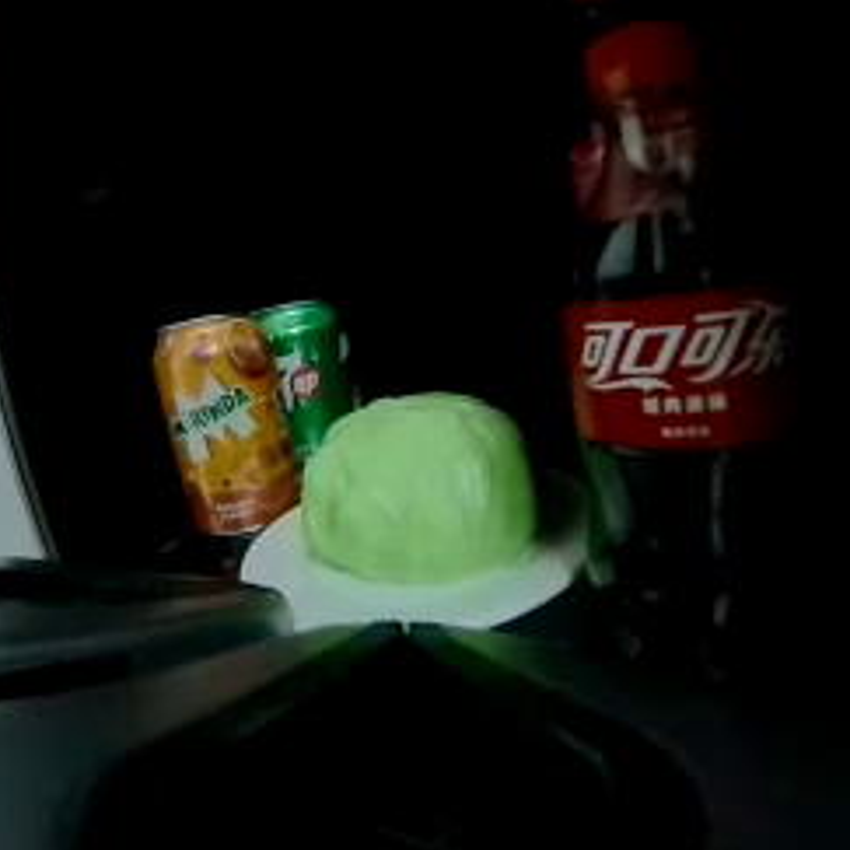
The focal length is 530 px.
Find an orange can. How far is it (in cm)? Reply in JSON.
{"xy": [215, 362], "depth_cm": 24.4}
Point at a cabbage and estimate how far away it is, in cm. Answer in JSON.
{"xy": [463, 505], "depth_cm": 17.4}
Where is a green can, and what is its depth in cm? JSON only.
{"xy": [309, 337], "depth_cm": 29.9}
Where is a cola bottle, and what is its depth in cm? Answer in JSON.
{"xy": [680, 383], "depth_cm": 10.3}
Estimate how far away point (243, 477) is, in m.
0.251
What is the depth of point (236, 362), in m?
0.249
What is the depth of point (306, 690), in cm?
7.9
